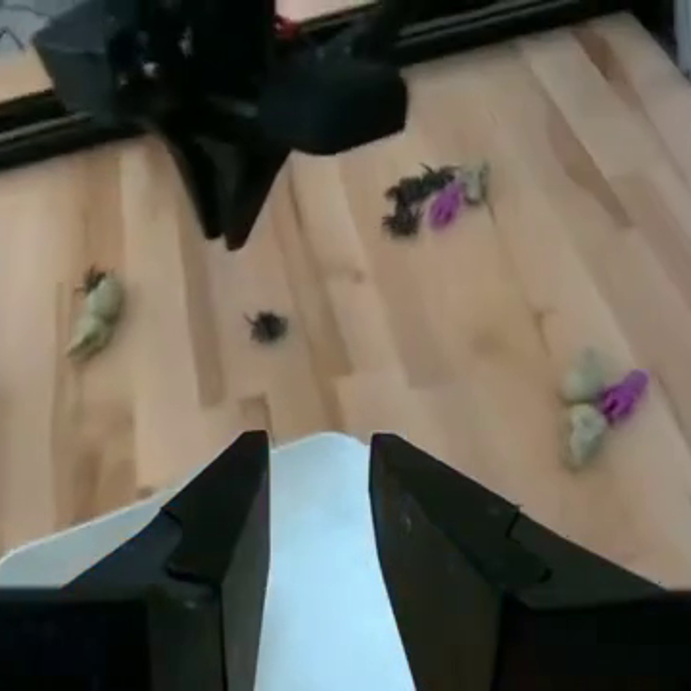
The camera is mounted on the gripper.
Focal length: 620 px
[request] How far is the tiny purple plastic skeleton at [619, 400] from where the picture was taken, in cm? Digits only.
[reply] 34.7
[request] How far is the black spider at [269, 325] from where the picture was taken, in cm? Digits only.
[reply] 42.1
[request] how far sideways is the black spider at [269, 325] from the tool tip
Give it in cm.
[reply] 0.8 left
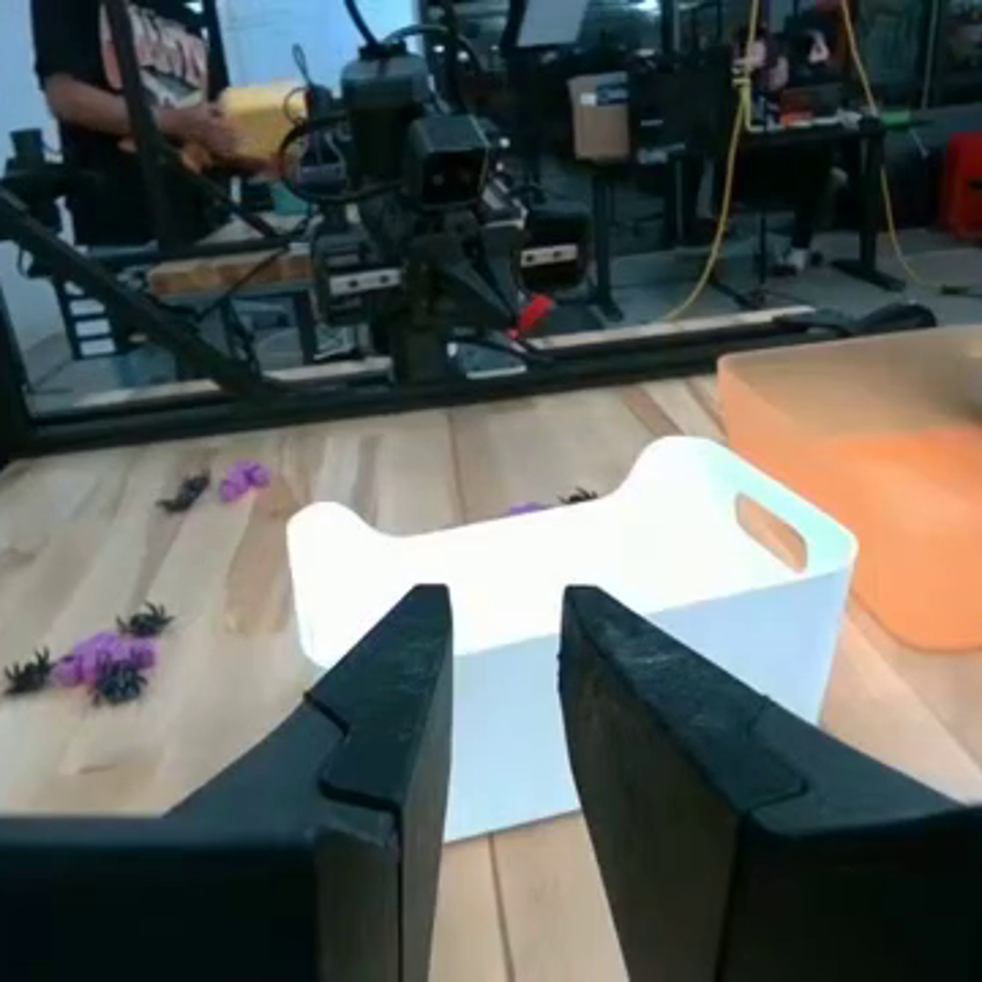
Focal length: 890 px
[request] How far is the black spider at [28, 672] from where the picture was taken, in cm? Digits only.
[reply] 43.4
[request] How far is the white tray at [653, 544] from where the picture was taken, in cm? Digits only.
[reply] 42.3
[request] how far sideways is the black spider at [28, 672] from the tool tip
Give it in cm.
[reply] 21.2 left
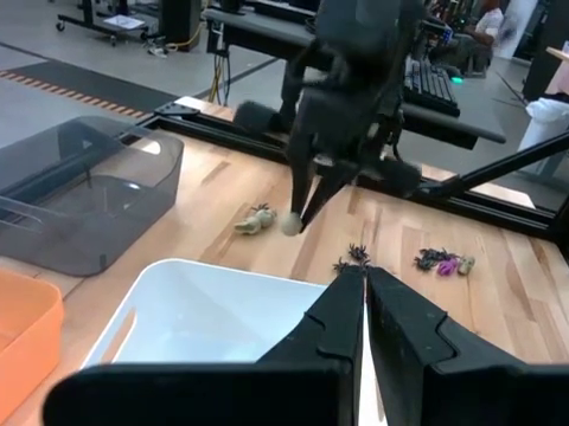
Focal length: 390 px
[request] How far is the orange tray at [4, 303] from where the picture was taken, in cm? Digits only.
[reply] 29.8
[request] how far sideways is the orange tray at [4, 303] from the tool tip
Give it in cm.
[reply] 26.7 left
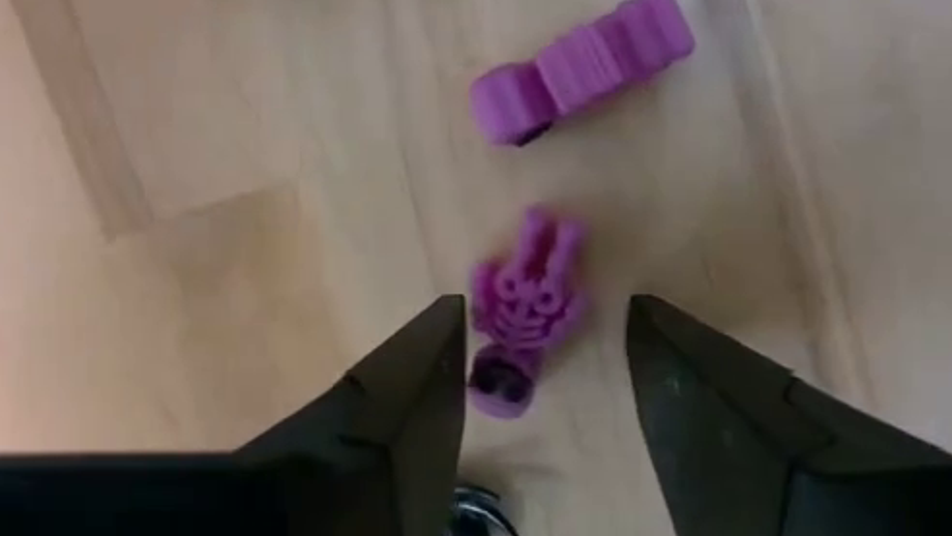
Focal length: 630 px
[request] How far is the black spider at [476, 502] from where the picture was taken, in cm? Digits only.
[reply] 11.5
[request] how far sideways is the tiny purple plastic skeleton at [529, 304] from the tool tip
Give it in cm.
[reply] 0.4 left
